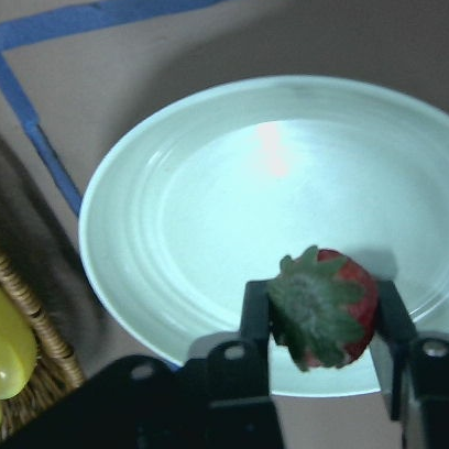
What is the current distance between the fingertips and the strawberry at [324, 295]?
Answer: 1.9 centimetres
